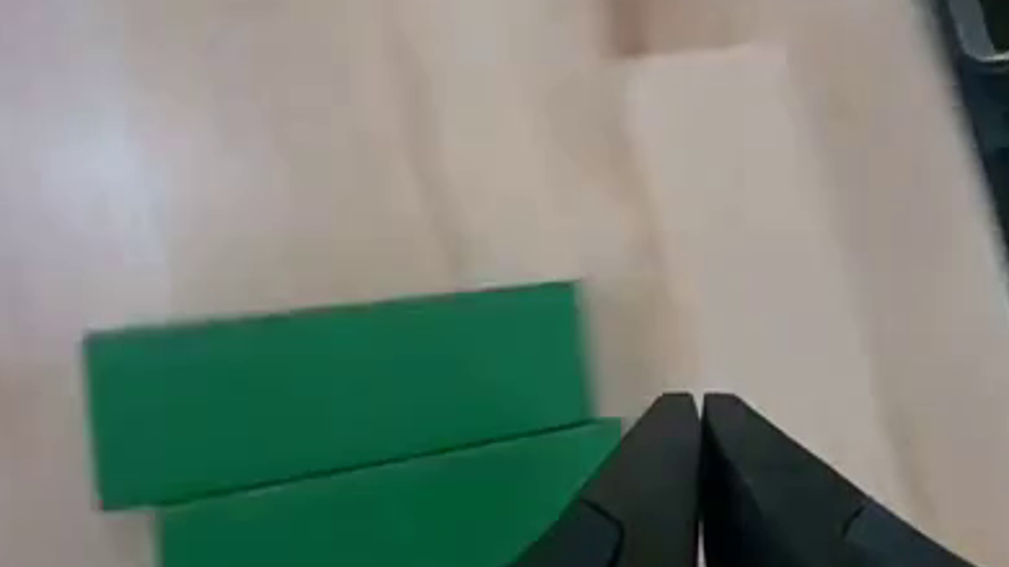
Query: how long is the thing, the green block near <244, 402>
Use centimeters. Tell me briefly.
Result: close to 7.6 cm
